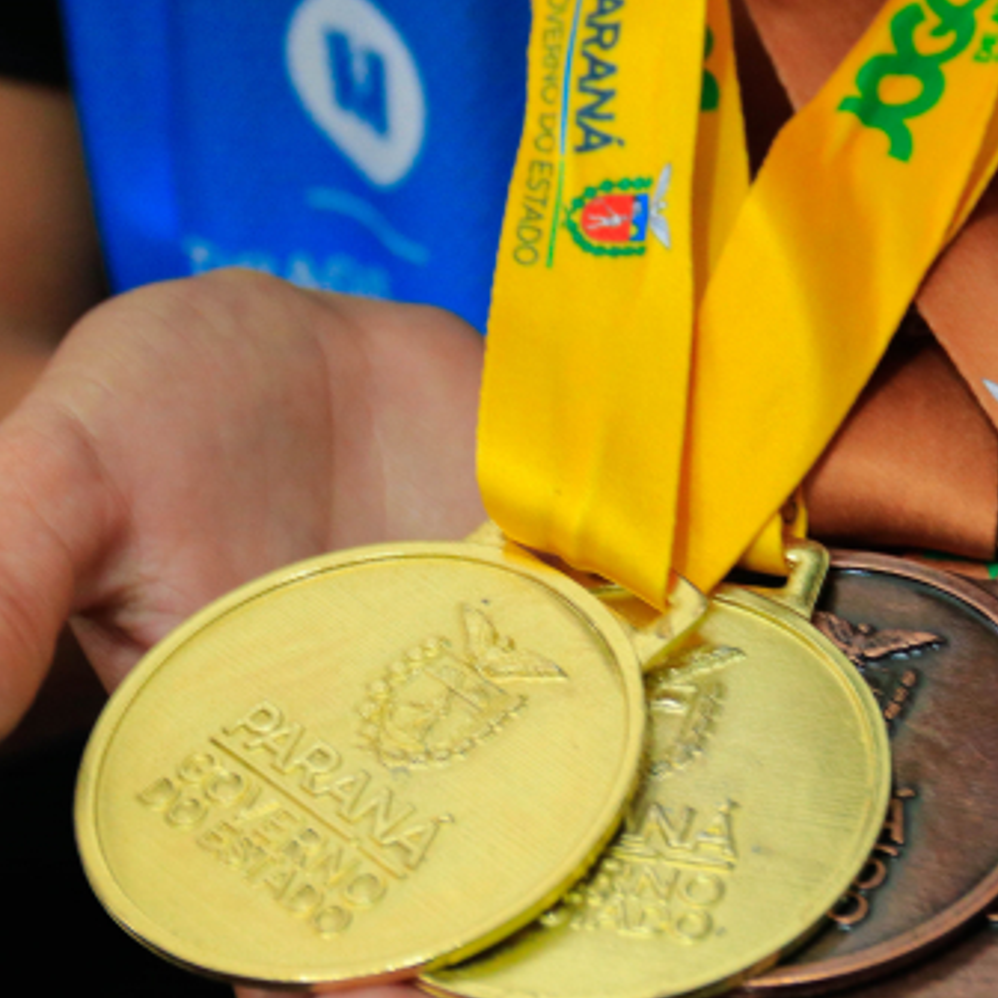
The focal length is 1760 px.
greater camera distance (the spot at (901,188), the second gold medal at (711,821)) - The spot at (901,188).
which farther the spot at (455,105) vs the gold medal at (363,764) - The spot at (455,105).
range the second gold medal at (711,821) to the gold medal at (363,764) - 0.043 m.
